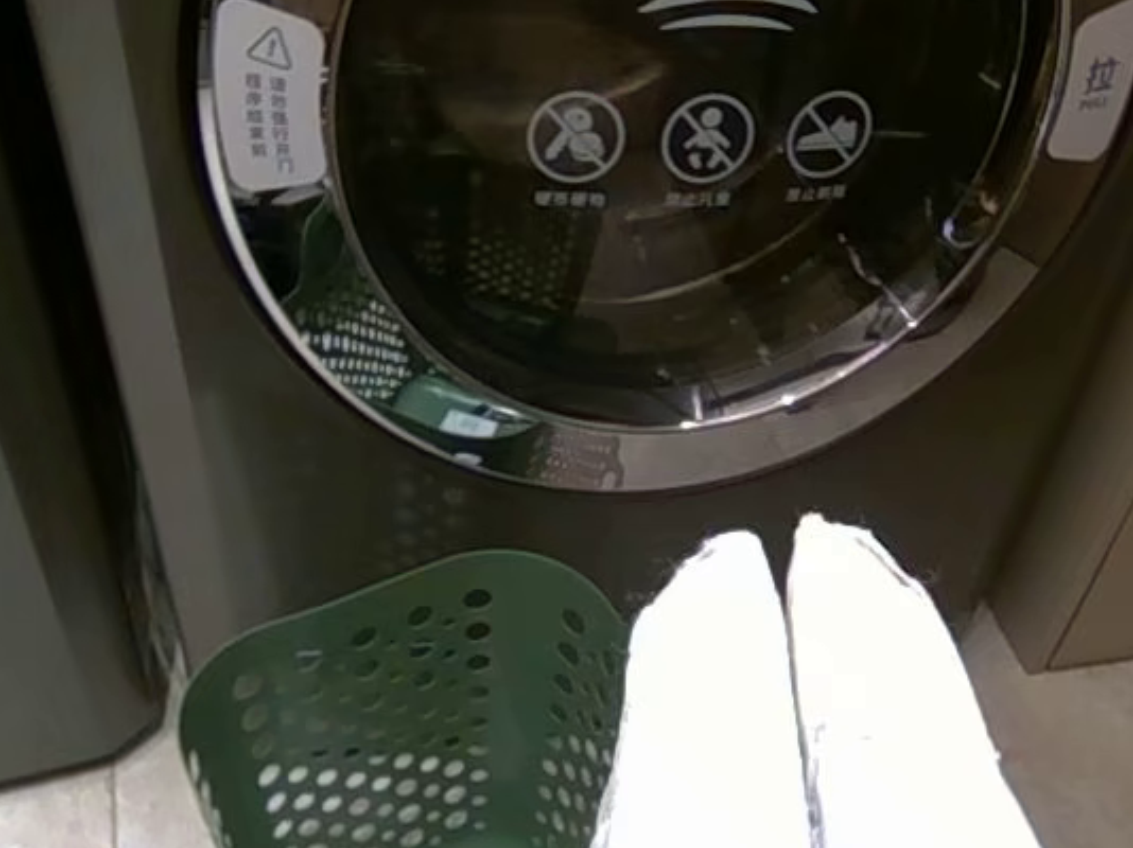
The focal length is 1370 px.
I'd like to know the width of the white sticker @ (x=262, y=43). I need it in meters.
Somewhere near 0.051 meters.
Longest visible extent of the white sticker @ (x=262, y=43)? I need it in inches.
I'd put the white sticker @ (x=262, y=43) at 3.6 inches.
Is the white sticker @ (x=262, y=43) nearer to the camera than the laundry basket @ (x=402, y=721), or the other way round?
It looks like the white sticker is nearer.
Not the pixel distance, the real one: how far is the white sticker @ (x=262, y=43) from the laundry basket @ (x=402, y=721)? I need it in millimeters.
Somewhere around 448 millimeters.
